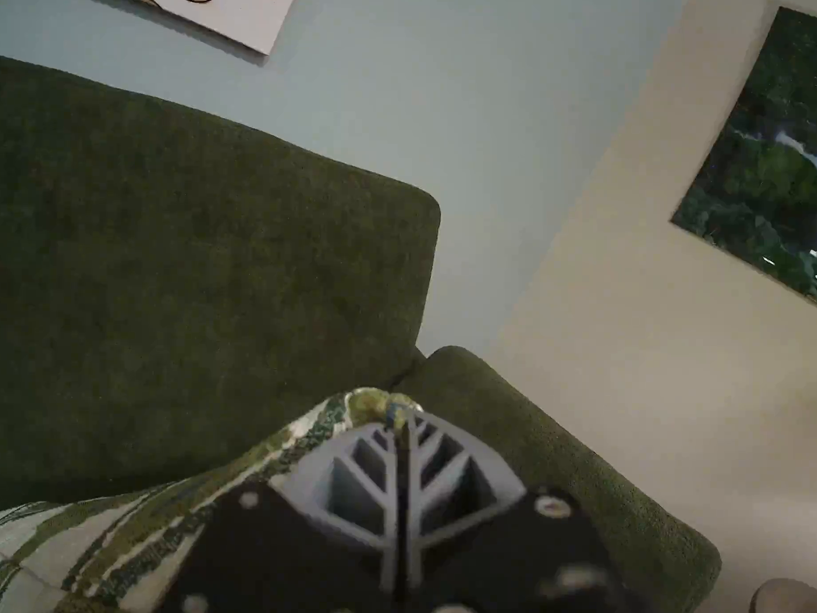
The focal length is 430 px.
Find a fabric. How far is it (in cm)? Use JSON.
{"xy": [663, 558], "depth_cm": 41.3}
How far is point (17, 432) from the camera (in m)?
0.37
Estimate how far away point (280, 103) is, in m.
0.81
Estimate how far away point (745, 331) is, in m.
1.14
